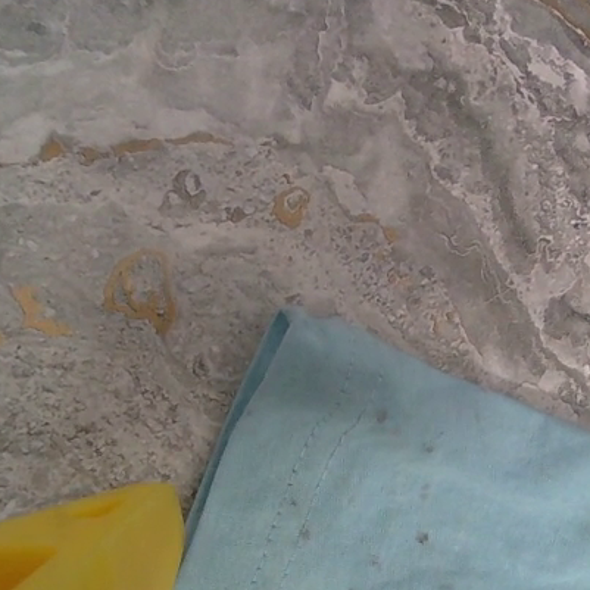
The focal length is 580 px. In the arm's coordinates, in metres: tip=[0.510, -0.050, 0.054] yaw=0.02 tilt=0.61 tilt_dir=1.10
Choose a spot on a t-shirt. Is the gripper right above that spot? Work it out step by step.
T-shirt: pixel (405, 520)
Spot straight below the gripper: (344, 475)
Error right in the image: about 0.014 m
Error up in the image: about -0.011 m
Image right, in the arm's axes = (cos(yaw), sin(yaw)) = (cos(0.02), sin(0.02)) = (1.000, 0.020)
Image up, in the arm's axes = (-sin(yaw), cos(yaw)) = (-0.020, 1.000)
Move = error right * image right + error up * image up = 0.014 * (1.000, 0.020) + (-0.011) * (-0.020, 1.000) = (0.014, -0.011) m
New position = tip + move = (0.510, -0.050) + (0.014, -0.011) = (0.524, -0.061) m
Length of the move = sqrt(0.014^2 + (-0.011)^2) = 0.018 m
Lined up (within 0.02 m)? 0.018 < 0.02, so yes
